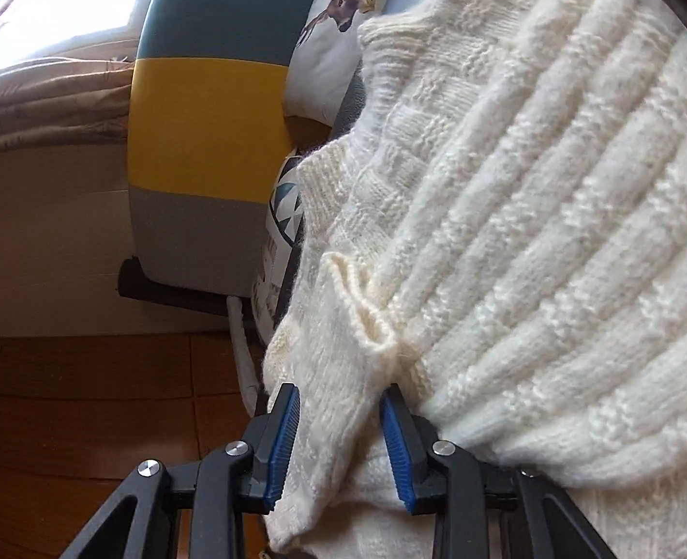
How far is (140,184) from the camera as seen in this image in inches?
26.60

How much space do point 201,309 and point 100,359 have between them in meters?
0.722

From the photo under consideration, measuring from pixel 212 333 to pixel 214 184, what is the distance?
38.80 inches

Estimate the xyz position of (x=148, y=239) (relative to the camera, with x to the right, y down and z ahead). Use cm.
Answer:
(-62.0, -14.6, 80.3)

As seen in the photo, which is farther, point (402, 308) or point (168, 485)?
point (402, 308)

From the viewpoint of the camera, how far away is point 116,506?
4.1 centimetres

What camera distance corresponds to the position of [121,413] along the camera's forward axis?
0.954 meters

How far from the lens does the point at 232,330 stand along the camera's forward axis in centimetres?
91.5

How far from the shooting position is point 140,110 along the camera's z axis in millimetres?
544

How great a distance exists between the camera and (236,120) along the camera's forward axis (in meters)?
0.617

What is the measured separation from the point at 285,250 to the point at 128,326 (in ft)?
3.891

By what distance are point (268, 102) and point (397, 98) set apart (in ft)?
1.998

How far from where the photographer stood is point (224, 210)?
0.772 meters

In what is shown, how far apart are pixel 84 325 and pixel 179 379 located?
0.619 meters

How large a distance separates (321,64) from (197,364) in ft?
4.451

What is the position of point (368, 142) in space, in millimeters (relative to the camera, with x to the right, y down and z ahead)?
(15, -79, 159)

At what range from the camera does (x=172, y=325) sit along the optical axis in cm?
132.2

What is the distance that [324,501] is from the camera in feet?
0.412

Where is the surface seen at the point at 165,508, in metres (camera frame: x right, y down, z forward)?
(-0.046, 0.057, 0.049)

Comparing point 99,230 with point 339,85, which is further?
point 99,230

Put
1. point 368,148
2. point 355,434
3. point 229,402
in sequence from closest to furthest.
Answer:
point 355,434
point 368,148
point 229,402

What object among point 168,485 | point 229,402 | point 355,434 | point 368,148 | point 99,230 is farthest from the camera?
point 229,402

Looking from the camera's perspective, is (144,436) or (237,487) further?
(144,436)
